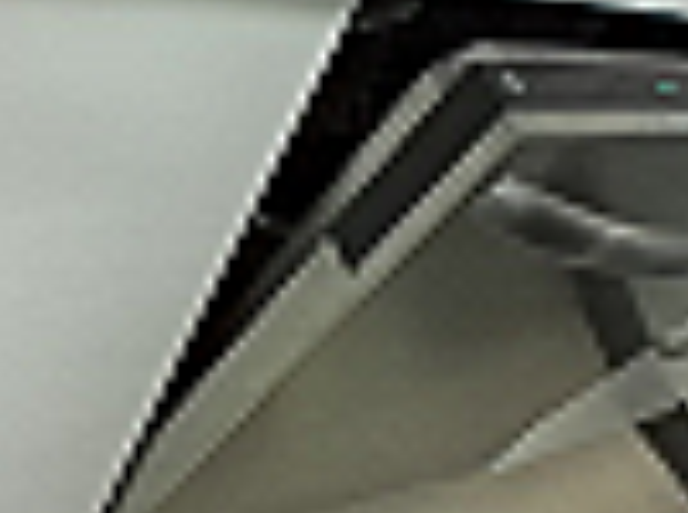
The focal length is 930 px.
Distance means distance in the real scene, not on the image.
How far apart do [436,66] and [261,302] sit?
205 millimetres

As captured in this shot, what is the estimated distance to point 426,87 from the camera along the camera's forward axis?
467mm

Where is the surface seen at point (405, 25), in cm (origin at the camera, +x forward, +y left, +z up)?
(47.1, -3.2, 11.9)

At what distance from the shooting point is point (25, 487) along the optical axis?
658mm

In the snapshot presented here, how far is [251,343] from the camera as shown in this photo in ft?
2.038

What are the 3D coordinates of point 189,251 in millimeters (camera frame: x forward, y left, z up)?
(512, 84, 3)

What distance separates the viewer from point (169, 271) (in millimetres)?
519

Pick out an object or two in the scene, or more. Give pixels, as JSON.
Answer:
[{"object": "dishwasher", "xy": [508, 230]}]

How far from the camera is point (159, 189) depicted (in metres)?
0.467

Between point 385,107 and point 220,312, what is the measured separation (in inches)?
8.22

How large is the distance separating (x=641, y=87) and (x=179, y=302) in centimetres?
29.2

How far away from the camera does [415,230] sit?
51.1 centimetres

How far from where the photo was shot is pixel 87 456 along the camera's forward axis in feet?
2.170

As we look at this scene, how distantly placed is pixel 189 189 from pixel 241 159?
0.031 metres

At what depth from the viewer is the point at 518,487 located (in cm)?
148.6
